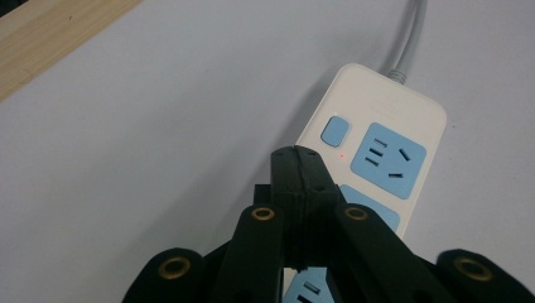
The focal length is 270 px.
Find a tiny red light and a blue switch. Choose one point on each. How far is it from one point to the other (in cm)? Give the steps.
Tiny red light: pixel (341, 155), depth ~ 14.9 cm
Blue switch: pixel (336, 130), depth ~ 15.4 cm
Difference in the image plane ~ 1.4 cm
Depth difference = 15.4 - 14.9 = 0.5 cm
Total distance = sqrt(difference in the image plane**2 + depth difference**2) = sqrt(1.4**2 + 0.5**2) = 1.5 cm
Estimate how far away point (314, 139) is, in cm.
15.2
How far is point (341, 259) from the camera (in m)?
0.069
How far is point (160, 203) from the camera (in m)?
0.167
